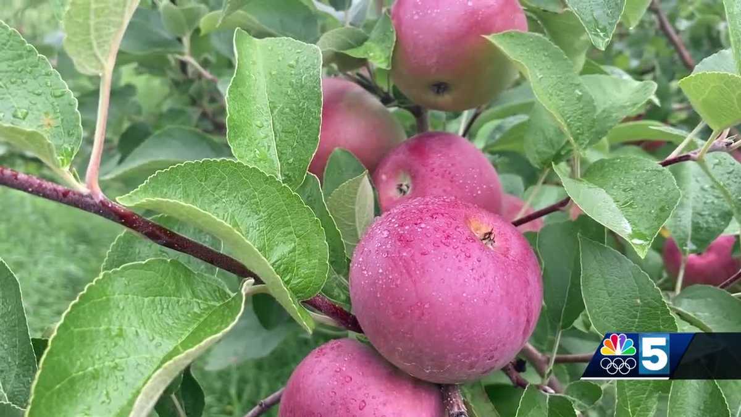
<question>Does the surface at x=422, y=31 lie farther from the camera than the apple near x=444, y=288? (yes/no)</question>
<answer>yes</answer>
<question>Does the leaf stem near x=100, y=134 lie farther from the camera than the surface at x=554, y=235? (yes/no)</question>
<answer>no</answer>
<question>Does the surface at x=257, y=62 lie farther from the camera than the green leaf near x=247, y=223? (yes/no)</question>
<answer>yes</answer>
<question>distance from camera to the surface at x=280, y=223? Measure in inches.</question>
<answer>14.5 inches from the camera.</answer>
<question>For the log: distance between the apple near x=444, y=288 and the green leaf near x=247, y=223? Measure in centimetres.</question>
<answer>Somewhere around 7.5 centimetres.</answer>
